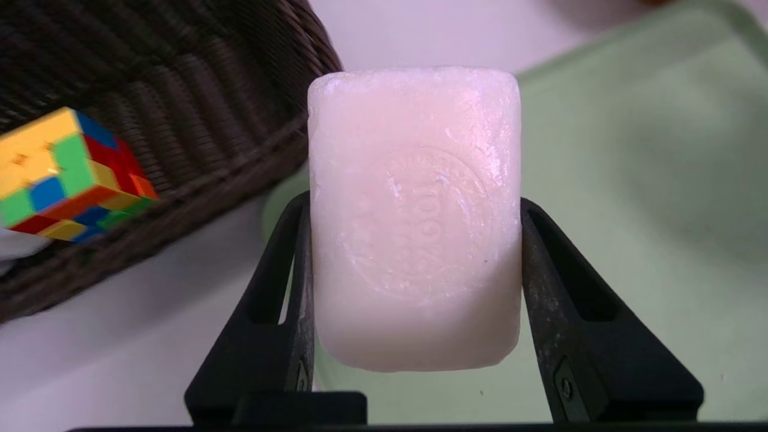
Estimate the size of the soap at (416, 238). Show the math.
Actual span ~ 8.8 cm
Endpoints: (412, 68), (420, 370)
Span in the image = sqrt((420 - 412)**2 + (370 - 68)**2) = 302 px
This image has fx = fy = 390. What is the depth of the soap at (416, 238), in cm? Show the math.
Depth = focal length * actual span / span in the image = 390 * 8.8 / 302 = 11.4 cm
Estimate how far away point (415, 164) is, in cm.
10.9
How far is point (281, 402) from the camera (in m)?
0.067
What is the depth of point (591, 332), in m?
0.082
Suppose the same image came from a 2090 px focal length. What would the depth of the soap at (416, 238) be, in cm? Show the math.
Depth = focal length * actual span / span in the image = 2090 * 8.8 / 302 = 60.9 cm
